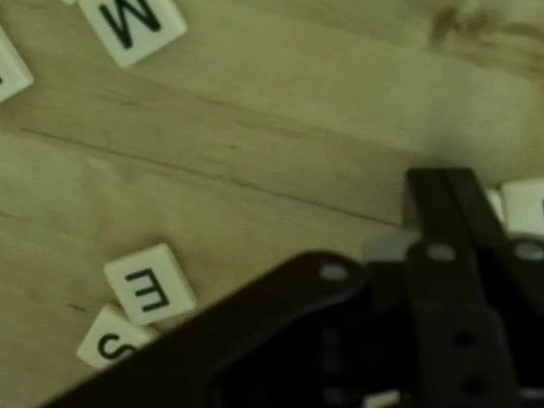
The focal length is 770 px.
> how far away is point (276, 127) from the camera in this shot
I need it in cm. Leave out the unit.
18
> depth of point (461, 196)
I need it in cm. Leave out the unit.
15
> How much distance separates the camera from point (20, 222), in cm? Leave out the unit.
20
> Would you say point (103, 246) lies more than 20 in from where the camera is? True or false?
false
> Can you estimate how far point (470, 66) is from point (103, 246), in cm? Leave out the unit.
10
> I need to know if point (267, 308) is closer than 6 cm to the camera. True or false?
false
